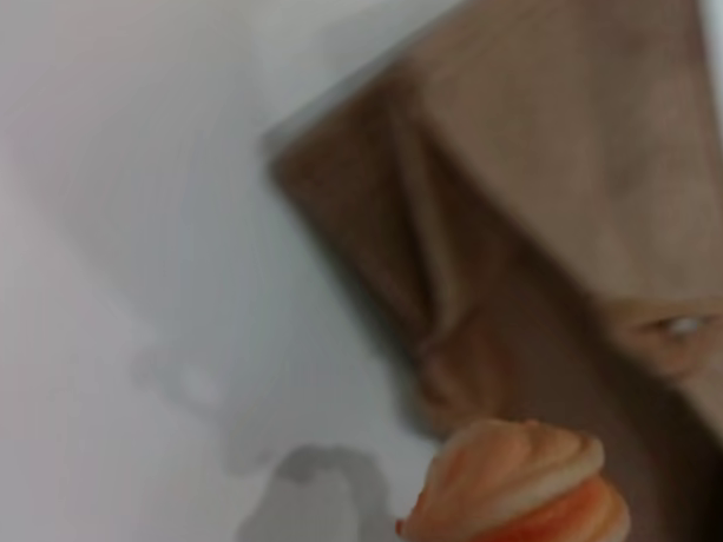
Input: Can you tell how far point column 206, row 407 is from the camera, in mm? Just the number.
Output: 201
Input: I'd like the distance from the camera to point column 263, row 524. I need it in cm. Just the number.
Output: 20.9
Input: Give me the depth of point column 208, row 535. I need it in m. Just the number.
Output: 0.198
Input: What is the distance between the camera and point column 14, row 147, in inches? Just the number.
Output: 6.8
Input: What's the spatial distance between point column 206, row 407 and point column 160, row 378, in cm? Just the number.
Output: 1.6
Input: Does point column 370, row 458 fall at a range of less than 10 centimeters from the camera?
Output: No.
